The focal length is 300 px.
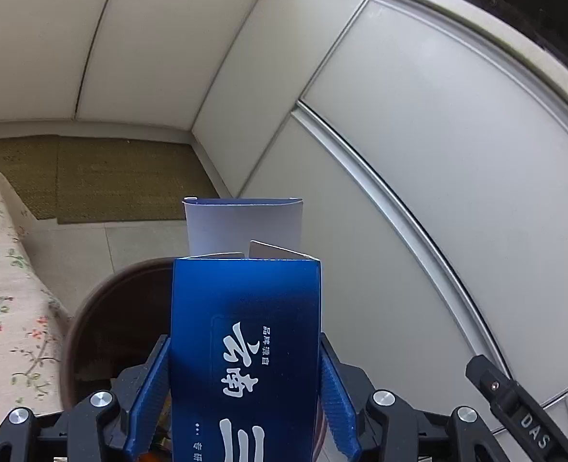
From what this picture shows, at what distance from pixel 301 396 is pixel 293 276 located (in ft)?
0.146

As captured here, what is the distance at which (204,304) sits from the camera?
4.11 inches

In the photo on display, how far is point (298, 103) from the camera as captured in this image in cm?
62.1

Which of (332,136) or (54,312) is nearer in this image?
(54,312)

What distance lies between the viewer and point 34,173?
58.3 centimetres

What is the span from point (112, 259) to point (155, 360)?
0.586 metres

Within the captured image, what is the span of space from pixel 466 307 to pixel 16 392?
1.820ft

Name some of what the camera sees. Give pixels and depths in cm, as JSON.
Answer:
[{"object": "brown round trash bin", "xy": [80, 325], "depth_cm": 19.3}, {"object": "doormat", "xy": [94, 176], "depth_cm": 70.1}, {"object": "tall blue carton", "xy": [246, 373], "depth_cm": 9.5}]

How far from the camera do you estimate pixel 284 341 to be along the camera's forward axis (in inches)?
3.96

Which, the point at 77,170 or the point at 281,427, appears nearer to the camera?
the point at 281,427

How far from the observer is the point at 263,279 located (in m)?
0.109

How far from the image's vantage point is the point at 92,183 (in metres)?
0.678

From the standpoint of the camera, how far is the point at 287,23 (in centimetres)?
63.3

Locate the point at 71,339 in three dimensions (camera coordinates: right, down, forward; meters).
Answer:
(-0.167, 0.082, 0.179)

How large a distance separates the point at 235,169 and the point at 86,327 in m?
0.648

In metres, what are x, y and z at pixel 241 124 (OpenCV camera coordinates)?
(-0.110, -0.294, 0.775)

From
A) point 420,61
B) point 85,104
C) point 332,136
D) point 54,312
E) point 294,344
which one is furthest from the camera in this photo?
point 85,104

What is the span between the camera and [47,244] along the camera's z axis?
1.614ft
